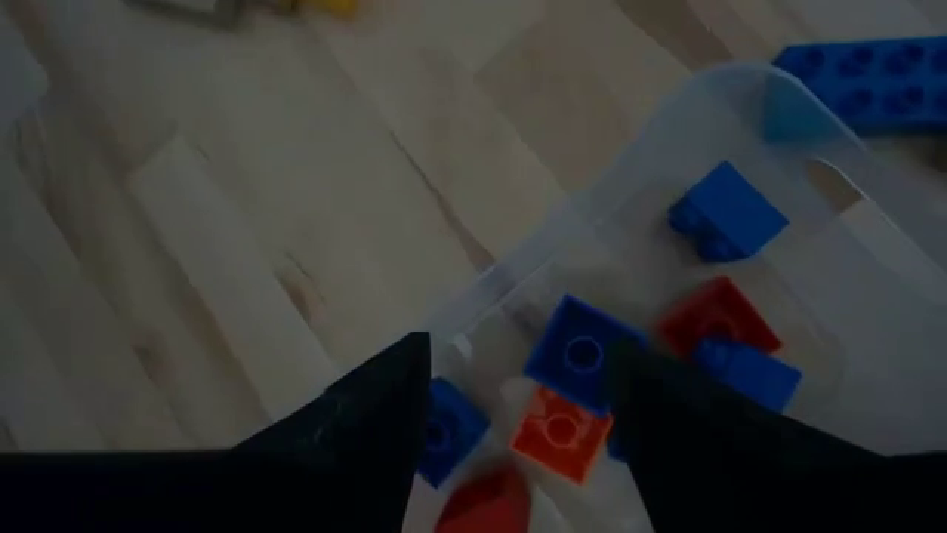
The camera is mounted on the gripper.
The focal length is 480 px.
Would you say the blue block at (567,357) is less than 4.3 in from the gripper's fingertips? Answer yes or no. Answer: Yes
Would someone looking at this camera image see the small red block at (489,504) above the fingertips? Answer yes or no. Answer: No
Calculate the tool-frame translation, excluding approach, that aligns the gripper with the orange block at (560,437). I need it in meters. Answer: 0.022 m right, 0.075 m down
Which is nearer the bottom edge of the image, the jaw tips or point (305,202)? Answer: The jaw tips
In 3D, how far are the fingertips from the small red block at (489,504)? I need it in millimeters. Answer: 105 mm
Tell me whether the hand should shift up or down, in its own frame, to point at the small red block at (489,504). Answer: Down
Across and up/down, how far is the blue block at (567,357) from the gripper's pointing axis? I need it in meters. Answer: 0.021 m right, 0.033 m down
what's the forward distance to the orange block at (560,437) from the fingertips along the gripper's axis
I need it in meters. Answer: 0.060 m
